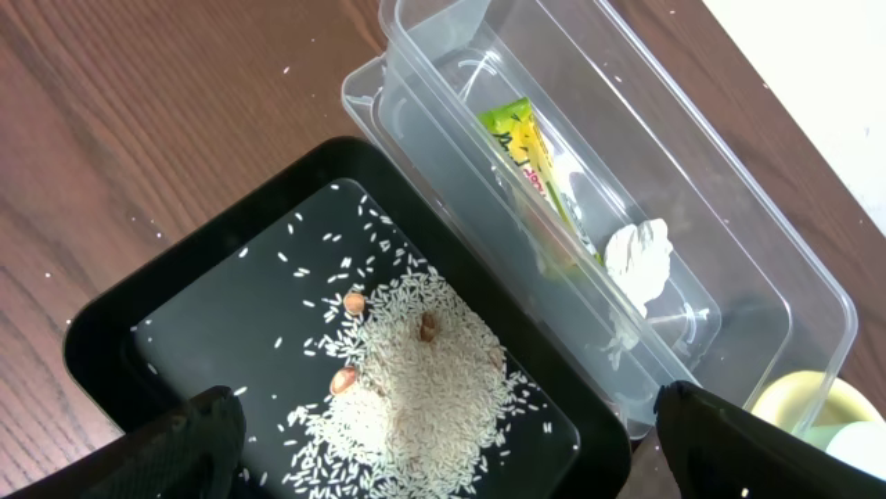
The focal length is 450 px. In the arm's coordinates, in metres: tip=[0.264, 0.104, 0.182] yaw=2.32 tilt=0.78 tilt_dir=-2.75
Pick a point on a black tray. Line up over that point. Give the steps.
Black tray: pixel (211, 302)
Going straight down, the gripper lands at: (340, 387)
Gap right in the picture ≈ -0.079 m
Gap up in the picture ≈ 0.047 m
Picture right, in the arm's axes = (cos(yaw), sin(yaw)) = (cos(2.32), sin(2.32)) = (-0.681, 0.732)
Picture up, in the arm's axes = (-sin(yaw), cos(yaw)) = (-0.732, -0.681)
Move = gap right × picture right + gap up × picture up = -0.079 × (-0.681, 0.732) + 0.047 × (-0.732, -0.681) = (0.019, -0.090) m
New position = tip + move = (0.264, 0.104) + (0.019, -0.090) = (0.283, 0.014) m
Length of the move = √(0.019² + (-0.090)²) = 0.092 m
Lined up to begin with (within 0.02 m)? 0.092 ≥ 0.02, so no
